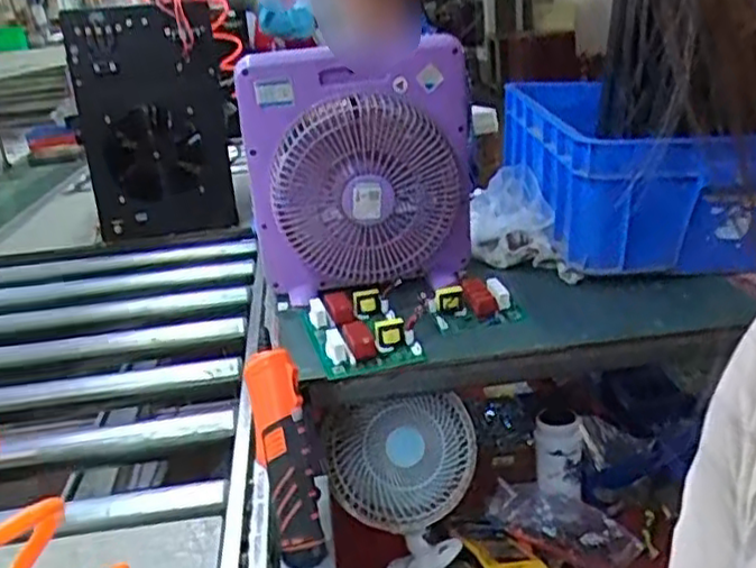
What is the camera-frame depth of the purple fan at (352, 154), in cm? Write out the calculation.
Edges: (308, 48), (306, 304)
Physical span across the view ≈ 36.7 cm
Apparent span = √((308 - 306)² + (304 - 48)²) = 256 px
Focal length ≈ 760 px
Distance = focal length · physical span / apparent span = 760 · 36.7 / 256 = 109.0 cm
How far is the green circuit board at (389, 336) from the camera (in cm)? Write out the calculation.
Edges: (311, 341), (513, 302)
Physical span across the view ≈ 27.3 cm
Apparent span = √((513 - 311)² + (341 - 302)²) = 206 px
Distance = focal length · physical span / apparent span = 760 · 27.3 / 206 = 100.7 cm
